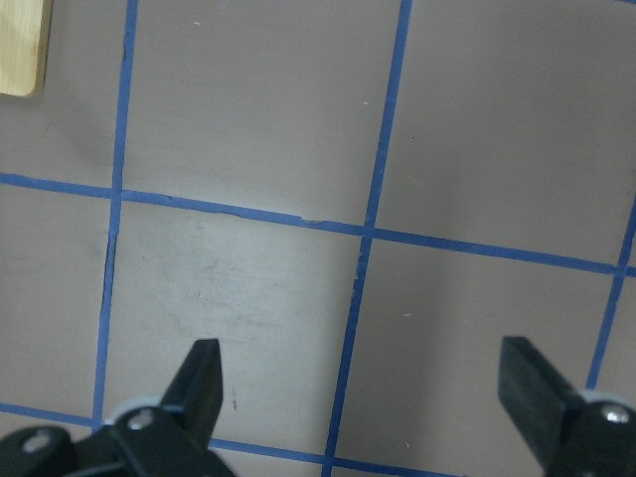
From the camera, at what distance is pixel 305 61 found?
1.356 feet

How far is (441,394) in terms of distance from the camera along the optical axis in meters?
0.457

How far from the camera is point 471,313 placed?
443mm

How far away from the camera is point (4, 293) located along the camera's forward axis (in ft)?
1.488

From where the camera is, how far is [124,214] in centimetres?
43.8

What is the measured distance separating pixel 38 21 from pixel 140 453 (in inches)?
17.70

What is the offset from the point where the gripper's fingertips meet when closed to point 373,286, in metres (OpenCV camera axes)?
(0.033, 0.009, 0.283)

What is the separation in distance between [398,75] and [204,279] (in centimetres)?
26.1

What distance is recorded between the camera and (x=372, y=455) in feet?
1.538

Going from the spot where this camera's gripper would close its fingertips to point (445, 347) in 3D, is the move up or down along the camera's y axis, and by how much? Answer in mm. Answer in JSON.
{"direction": "down", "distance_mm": 68}

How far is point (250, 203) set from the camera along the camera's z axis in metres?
0.434

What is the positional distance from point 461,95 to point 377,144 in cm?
8.6

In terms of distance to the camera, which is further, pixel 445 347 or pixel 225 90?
pixel 445 347

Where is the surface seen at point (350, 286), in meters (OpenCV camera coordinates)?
(0.023, 0.047, 0.443)

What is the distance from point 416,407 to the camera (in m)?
0.460

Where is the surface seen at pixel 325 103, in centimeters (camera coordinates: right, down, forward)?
(-0.1, -12.0, 41.8)

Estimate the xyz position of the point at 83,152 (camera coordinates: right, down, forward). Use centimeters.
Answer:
(-22.5, -7.8, 43.1)

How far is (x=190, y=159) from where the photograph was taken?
1.408 ft

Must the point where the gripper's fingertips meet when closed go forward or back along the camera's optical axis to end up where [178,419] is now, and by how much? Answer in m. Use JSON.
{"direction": "back", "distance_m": 0.052}

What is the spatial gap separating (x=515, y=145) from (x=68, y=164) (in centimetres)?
41.2

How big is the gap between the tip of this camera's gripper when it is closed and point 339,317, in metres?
0.291

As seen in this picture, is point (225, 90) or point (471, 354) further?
point (471, 354)

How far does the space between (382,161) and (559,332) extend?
236mm

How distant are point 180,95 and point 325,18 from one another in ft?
0.481
